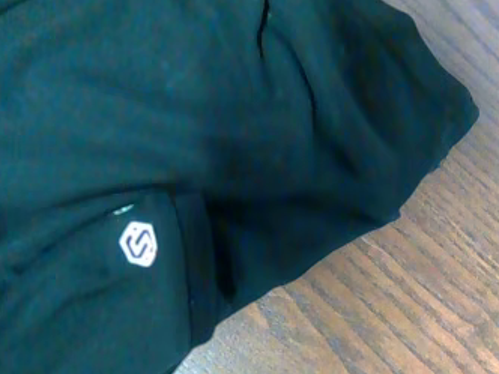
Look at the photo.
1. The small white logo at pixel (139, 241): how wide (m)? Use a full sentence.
The true width of the small white logo at pixel (139, 241) is 0.016m.
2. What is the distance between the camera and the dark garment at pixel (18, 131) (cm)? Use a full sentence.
From where the picture was taken, the dark garment at pixel (18, 131) is about 23.3cm away.
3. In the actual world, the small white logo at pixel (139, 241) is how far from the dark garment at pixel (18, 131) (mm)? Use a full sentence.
The dark garment at pixel (18, 131) lies at a distance from the small white logo at pixel (139, 241) of about 86mm.
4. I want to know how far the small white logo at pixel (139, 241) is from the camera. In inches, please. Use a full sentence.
The distance from the camera to the small white logo at pixel (139, 241) is 8.3in.
